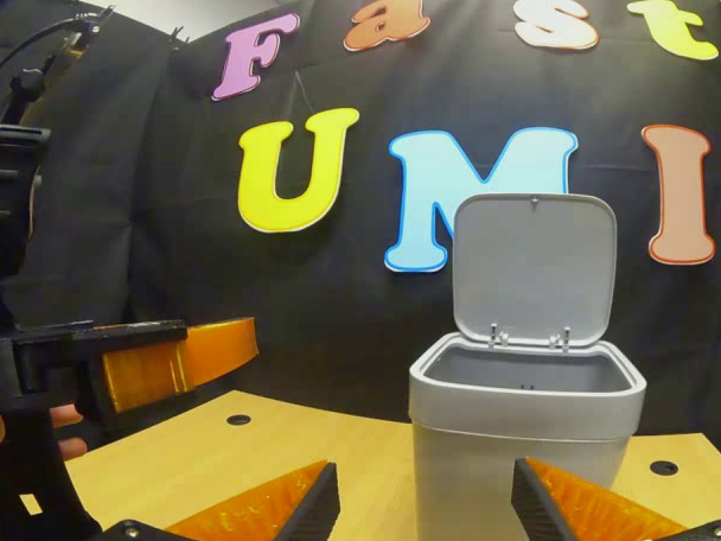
1. Give the depth of the garbage bin near x=478, y=477 relative to the camera.
a) 126 millimeters
b) 29 millimeters
c) 61 millimeters
d) 263 millimeters
d
2. Find the distance between the wooden desktop near x=186, y=449 and the camera.
a) 591 millimeters
b) 873 millimeters
c) 1907 millimeters
d) 1291 millimeters
a
3. Camera distance of the surface at x=501, y=215?
a) 307 millimeters
b) 430 millimeters
b
4. I want to know how far the surface at x=635, y=144 is from the camera.
a) 1166 millimeters
b) 542 millimeters
b
5. i need the depth for the surface at x=199, y=439
a) 637 millimeters
b) 1006 millimeters
a
6. Compare the depth of the surface at x=346, y=470 and the surface at x=116, y=244. Which is farther?
a) the surface at x=116, y=244
b) the surface at x=346, y=470
a
7. Please verify whether the lens is less than 1400 millimeters from the surface at x=359, y=463.
a) Yes
b) No
a
8. Estimate how far from the lens the surface at x=145, y=475 is.
a) 476 millimeters
b) 104 millimeters
c) 173 millimeters
d) 287 millimeters
a
